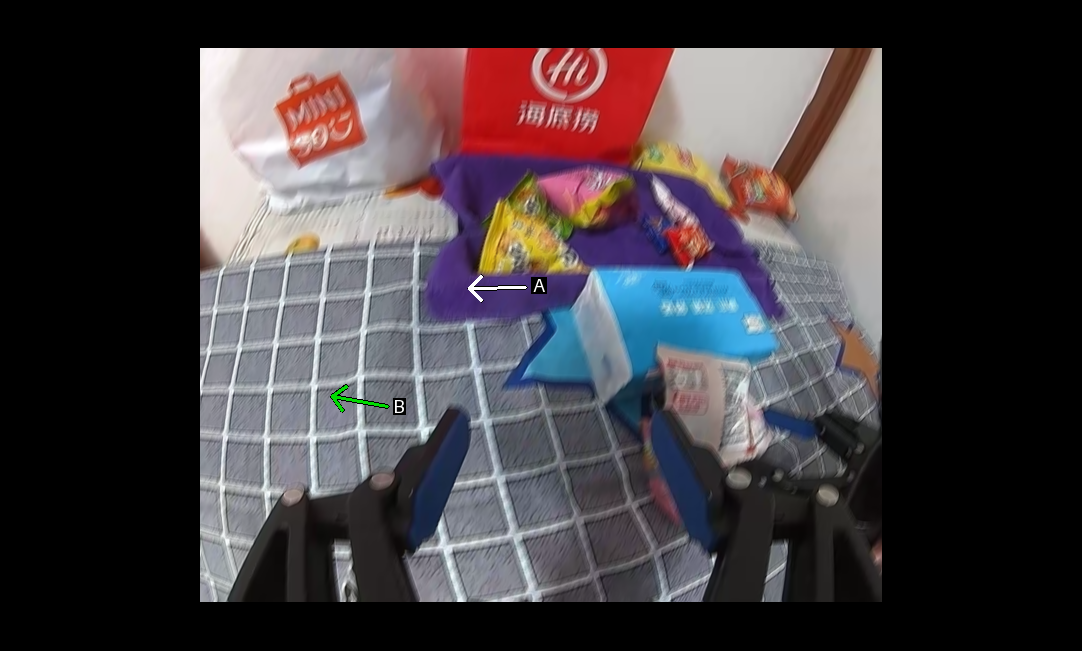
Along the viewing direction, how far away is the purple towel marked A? approximately 23.6 centimetres
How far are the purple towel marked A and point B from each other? approximately 12.8 centimetres
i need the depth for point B approximately 19.5 centimetres
